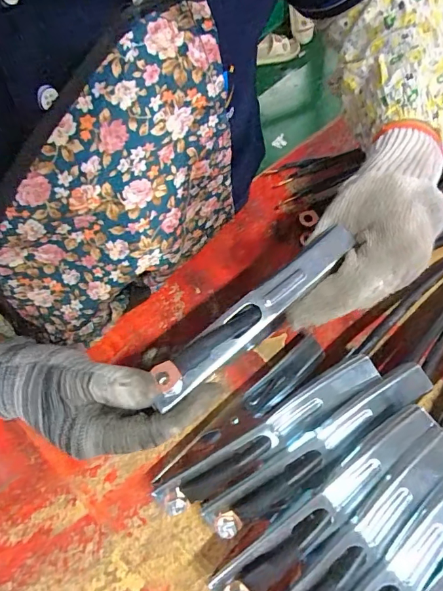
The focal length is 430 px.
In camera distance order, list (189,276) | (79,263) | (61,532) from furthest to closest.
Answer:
(189,276) > (61,532) > (79,263)

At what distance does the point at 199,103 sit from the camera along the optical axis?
0.725ft

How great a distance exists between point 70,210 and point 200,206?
0.323 feet

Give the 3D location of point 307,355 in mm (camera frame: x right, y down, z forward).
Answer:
(70, 49, 355)

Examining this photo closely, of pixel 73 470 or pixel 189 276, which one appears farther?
pixel 189 276

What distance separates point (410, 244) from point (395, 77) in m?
0.122

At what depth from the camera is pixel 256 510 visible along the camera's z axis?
268 mm

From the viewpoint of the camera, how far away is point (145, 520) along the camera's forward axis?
309 mm

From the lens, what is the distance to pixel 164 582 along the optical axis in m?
0.291

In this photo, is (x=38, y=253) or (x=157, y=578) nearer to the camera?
(x=38, y=253)

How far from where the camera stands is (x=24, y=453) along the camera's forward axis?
0.333 metres

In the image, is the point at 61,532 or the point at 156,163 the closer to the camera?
the point at 156,163

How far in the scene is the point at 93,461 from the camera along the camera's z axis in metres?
0.326

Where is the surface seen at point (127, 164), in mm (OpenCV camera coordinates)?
(-48, -66, 219)

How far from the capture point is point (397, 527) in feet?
0.805

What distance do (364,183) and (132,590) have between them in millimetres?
311

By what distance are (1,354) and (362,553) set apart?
244mm

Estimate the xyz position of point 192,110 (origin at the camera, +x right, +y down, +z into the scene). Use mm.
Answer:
(-15, -95, 221)

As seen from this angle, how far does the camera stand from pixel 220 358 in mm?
267

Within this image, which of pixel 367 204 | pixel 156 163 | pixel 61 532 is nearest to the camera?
pixel 156 163

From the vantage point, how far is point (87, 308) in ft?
0.869

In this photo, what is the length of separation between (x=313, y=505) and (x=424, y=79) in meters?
0.291

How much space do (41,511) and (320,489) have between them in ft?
0.660
